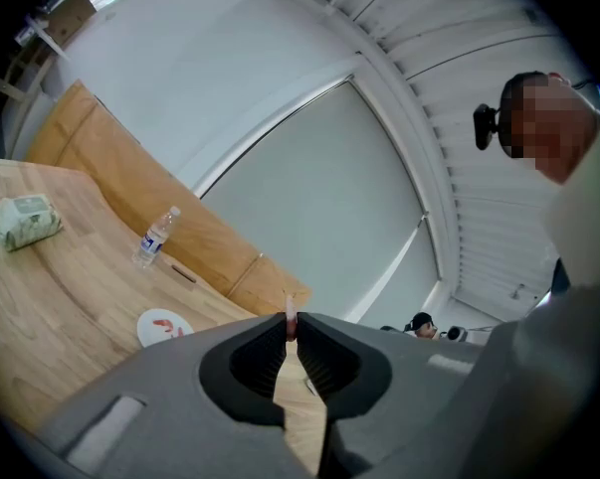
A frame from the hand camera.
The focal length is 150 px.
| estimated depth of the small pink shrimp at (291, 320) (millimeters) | 101 |
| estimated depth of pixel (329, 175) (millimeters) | 1021 |
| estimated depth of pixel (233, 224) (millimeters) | 823 |
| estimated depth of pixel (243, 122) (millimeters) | 600 |
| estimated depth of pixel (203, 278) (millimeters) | 615 |
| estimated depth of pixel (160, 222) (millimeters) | 351 |
